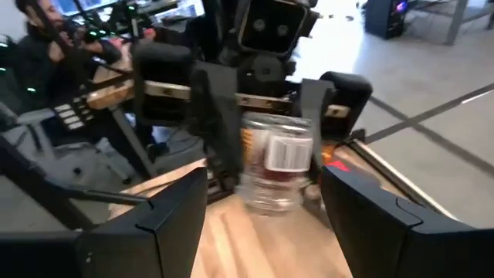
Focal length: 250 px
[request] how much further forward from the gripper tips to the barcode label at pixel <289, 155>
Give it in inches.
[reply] About 1 in
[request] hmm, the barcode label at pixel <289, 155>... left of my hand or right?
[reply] Right
